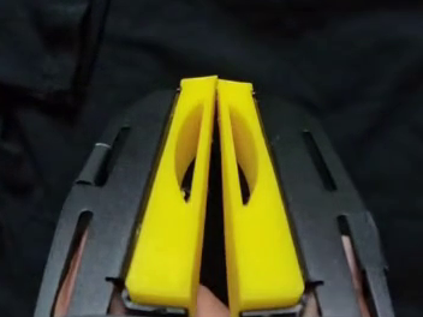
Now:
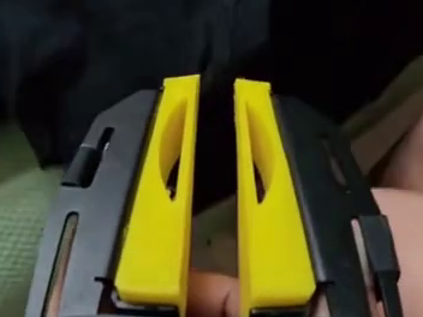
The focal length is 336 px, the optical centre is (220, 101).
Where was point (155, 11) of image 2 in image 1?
out of view
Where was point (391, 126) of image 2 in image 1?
out of view
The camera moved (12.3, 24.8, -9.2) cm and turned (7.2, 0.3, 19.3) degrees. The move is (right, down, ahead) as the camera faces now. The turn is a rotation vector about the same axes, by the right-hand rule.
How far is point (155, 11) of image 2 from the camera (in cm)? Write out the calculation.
In image 1: out of view, so can't triangulate
Depth by eye ≈ 27.0 cm
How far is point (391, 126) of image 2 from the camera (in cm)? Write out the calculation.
In image 1: out of view, so can't triangulate
Depth by eye ≈ 42.2 cm
